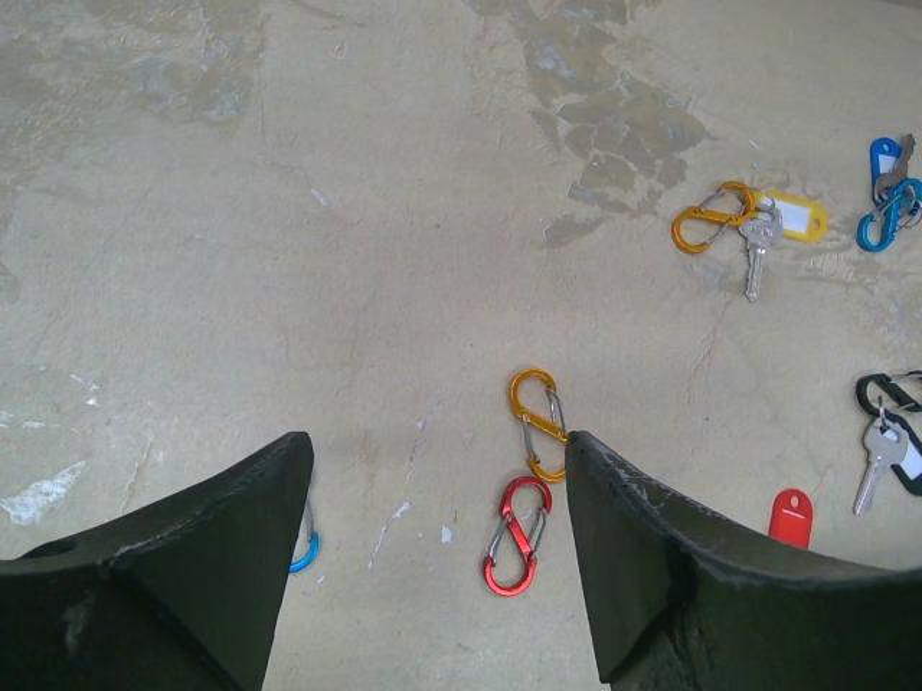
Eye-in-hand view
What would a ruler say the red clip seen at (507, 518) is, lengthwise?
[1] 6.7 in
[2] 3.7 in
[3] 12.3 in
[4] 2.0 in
[4] 2.0 in
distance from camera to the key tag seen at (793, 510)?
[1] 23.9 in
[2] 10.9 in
[2] 10.9 in
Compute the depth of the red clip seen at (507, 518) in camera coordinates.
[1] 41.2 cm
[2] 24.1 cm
[2] 24.1 cm
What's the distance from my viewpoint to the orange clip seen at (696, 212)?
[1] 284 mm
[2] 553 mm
[1] 284 mm
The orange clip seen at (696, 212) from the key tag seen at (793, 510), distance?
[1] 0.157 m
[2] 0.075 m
[1] 0.157 m
